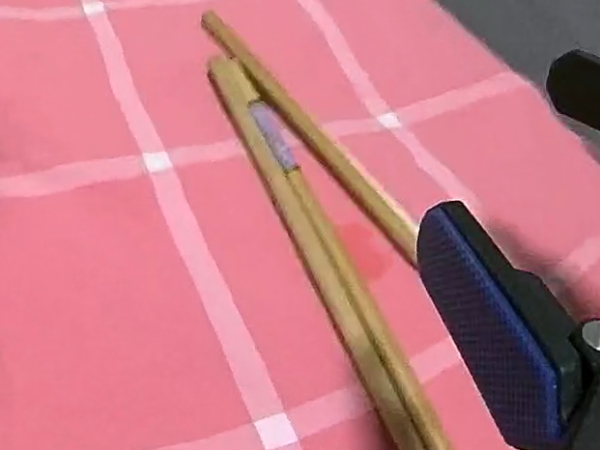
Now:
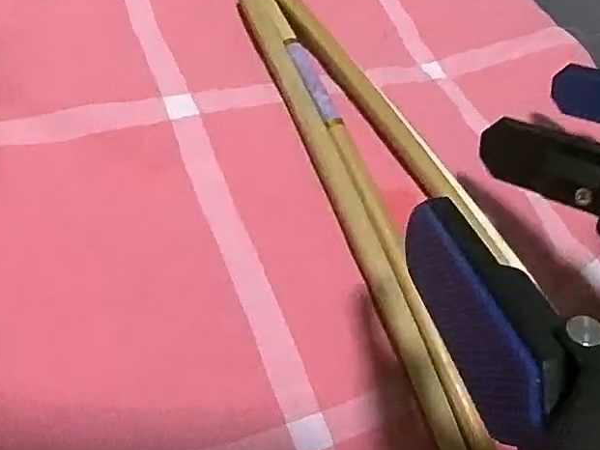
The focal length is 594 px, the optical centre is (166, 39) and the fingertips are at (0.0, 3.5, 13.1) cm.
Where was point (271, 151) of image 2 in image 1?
[237, 196]
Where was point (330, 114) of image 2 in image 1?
[289, 162]
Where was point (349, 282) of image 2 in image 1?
[309, 304]
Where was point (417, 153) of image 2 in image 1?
[371, 193]
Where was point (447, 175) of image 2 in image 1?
[400, 213]
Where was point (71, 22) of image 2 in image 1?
[61, 92]
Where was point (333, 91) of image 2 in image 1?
[292, 143]
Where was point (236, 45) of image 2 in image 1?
[206, 108]
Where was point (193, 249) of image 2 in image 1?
[169, 280]
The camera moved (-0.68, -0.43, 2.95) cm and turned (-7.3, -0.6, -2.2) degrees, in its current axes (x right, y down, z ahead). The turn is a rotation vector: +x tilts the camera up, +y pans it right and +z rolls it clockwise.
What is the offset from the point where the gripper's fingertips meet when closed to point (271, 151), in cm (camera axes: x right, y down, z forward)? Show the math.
In image 1: (237, 196)
Lens distortion: small
Without the rotation = (237, 196) rotated by (7.3, 0.6, 2.2) degrees = (237, 120)
Shift in x = 237 - 271 = -34 px
Pixels from centre = 237 - 166 = 71 px
Depth = (focal length * move right - pixels from centre * move ahead) / shift = (594 * (-0.68) - 71 * 2.95) / (-34) = (-403.92 - 209.45) / (-34) = -613.37 / (-34) = 18.0 cm
Right of the camera = (x - centre x) * depth / focal length = (271 - 166) * 18.0 / 594 = 3.2 cm
Down from the camera = (y - centre y) * depth / focal length = (151 - 39) * 18.0 / 594 = 3.4 cm
Offset = (right, down, depth) - fingertips = (3.2, 3.4, 18.0) - (0.0, 3.5, 13.1) = (3.2, -0.1, 4.9) cm
Would the fingertips close on that exact spot? no
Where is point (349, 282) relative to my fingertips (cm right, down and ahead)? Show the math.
In image 1: (309, 304)
Lens distortion: too large to triangulate
Depth ~ 14.4 cm
Right of the camera ~ 4.9 cm
Down from the camera ~ 6.5 cm
Offset = (right, down, depth) - fingertips = (4.9, 6.5, 14.4) - (0.0, 3.5, 13.1) = (4.9, 3.0, 1.3) cm
Would the fingertips close on that exact spot? no
